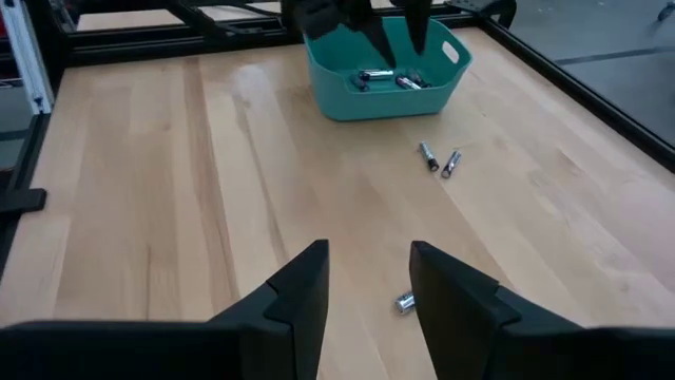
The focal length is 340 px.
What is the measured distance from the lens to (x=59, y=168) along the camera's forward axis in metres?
0.363

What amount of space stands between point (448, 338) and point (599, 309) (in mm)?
310

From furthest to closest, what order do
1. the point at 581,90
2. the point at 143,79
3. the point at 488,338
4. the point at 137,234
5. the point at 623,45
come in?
the point at 623,45 → the point at 581,90 → the point at 143,79 → the point at 137,234 → the point at 488,338

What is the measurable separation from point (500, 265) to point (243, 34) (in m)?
0.496

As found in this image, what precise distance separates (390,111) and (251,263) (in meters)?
0.261

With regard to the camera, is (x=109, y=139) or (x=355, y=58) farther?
(x=355, y=58)

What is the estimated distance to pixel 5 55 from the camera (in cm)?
46.9

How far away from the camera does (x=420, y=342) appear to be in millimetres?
270

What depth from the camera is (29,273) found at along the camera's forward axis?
0.285 m

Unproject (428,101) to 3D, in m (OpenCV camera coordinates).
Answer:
(0.115, -0.118, 0.446)

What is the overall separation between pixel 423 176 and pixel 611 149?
0.275 m

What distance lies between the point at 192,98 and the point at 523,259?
44.4 centimetres

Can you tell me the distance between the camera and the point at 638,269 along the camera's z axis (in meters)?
0.329

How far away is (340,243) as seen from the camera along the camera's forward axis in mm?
327

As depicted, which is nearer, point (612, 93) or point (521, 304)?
point (521, 304)

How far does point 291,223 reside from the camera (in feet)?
1.109

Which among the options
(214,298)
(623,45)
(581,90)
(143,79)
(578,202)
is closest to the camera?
(214,298)

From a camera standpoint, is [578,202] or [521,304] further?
[578,202]

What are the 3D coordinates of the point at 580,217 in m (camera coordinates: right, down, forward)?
(0.261, 0.028, 0.368)

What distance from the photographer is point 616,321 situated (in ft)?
0.961

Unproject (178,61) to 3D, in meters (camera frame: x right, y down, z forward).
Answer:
(-0.248, -0.200, 0.520)

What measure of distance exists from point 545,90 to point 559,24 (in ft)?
10.068

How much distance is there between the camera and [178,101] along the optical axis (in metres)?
0.453
